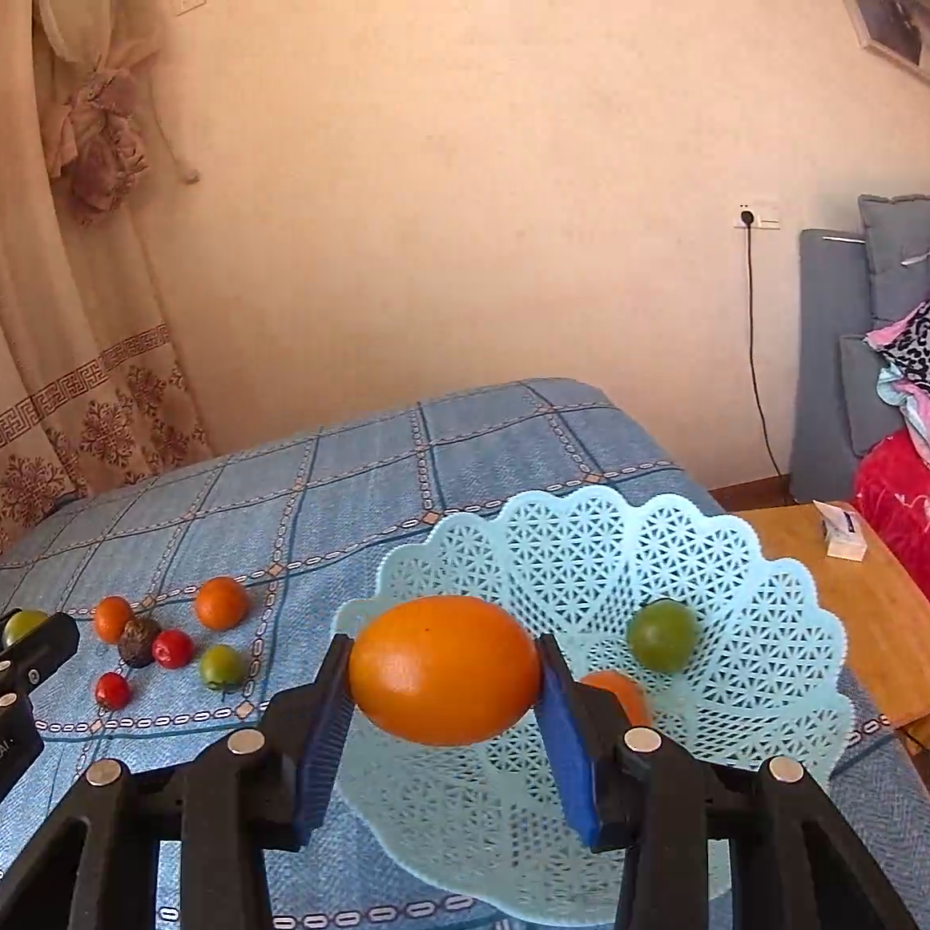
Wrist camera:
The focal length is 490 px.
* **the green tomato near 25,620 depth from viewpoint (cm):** 14.8
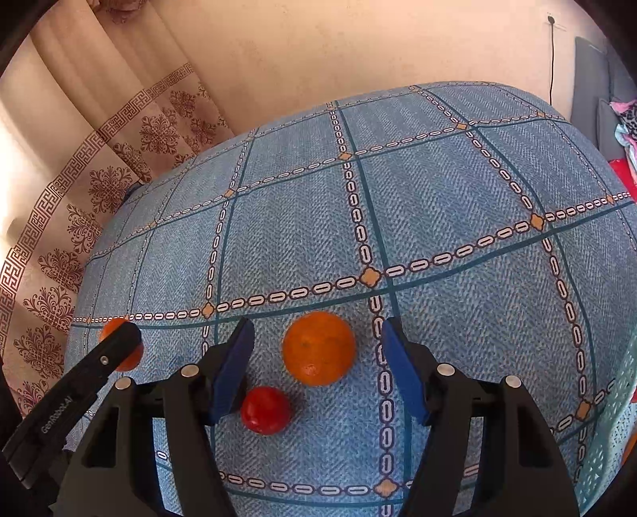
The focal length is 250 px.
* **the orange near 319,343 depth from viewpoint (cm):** 11.0
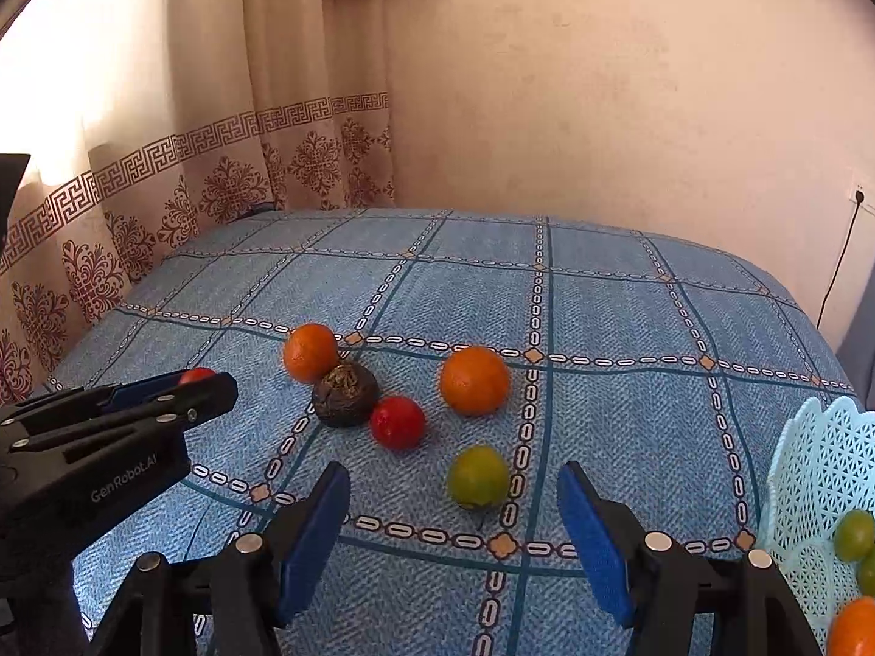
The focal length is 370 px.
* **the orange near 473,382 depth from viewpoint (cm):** 19.4
